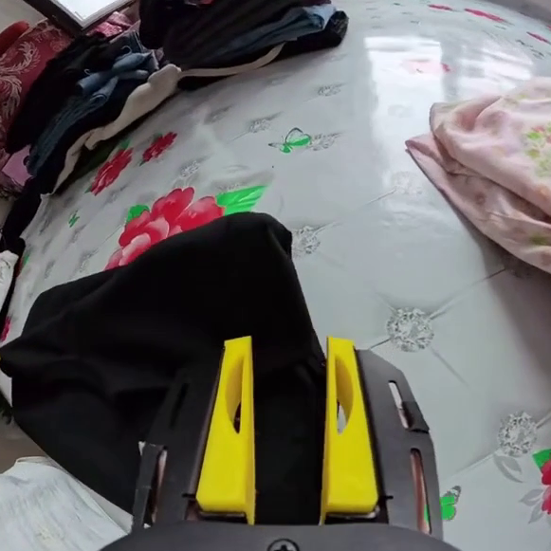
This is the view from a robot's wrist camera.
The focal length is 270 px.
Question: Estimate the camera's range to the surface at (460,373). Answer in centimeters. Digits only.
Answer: 15.7

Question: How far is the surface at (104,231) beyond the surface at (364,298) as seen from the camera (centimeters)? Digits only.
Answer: 22.4

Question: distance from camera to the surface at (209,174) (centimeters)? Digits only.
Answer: 36.5

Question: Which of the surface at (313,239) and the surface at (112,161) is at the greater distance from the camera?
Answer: surface at (112,161)

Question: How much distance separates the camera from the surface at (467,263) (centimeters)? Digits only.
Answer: 19.0

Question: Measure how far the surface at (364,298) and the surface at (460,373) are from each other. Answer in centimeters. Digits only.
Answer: 9.3

